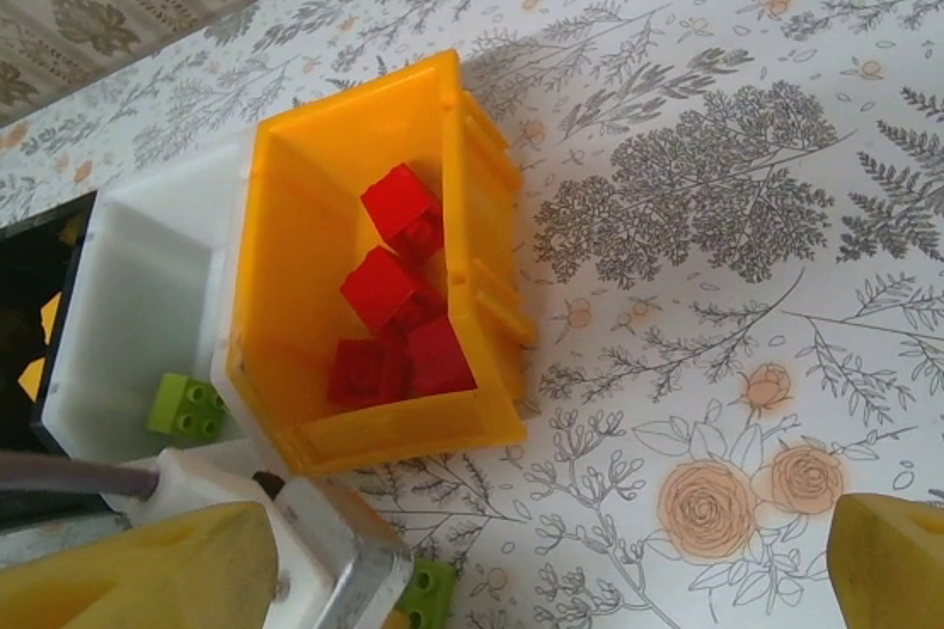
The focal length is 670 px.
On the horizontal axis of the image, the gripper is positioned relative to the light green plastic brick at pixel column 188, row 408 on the right.
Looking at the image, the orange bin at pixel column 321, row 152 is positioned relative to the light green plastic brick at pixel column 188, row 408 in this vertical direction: up.
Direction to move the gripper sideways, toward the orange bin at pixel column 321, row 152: left.
